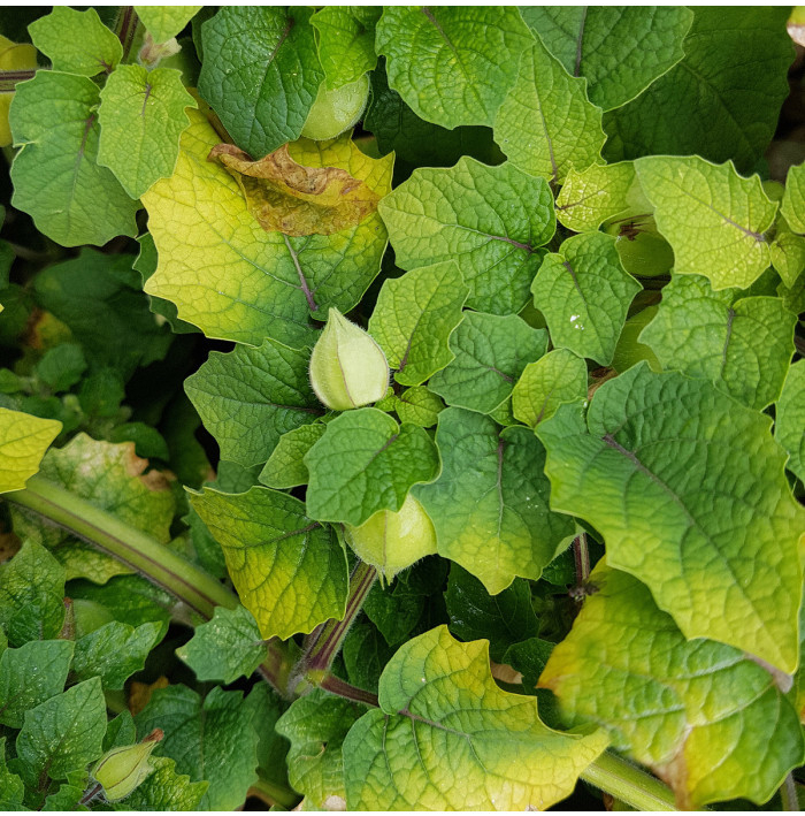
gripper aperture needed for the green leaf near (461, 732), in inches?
2.0 in.

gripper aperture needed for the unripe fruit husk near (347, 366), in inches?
0.9 in.

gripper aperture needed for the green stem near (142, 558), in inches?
0.5 in.

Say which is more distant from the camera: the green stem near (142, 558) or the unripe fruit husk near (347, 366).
The green stem.

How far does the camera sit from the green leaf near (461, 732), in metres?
0.369 m.

